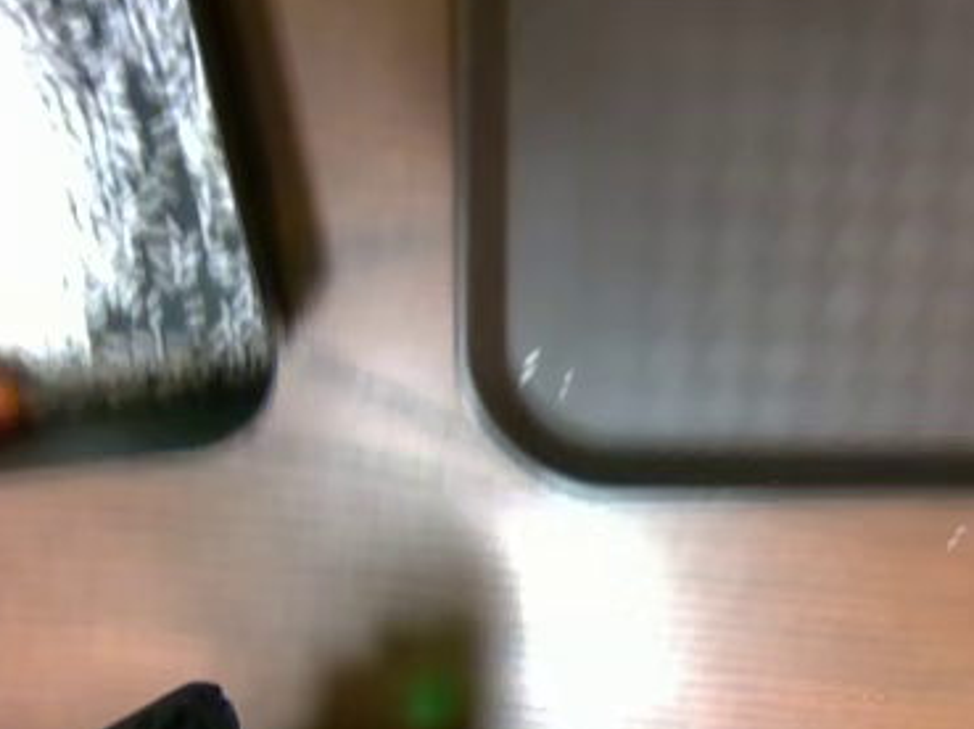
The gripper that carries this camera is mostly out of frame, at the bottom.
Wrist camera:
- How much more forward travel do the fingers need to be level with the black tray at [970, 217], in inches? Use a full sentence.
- The approach-axis offset between the TCP and the black tray at [970, 217] is 7.6 in.
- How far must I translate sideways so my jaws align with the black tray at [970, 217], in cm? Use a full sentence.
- Centering the tool tip on the black tray at [970, 217] calls for a sideways translation of 10.8 cm to the right.
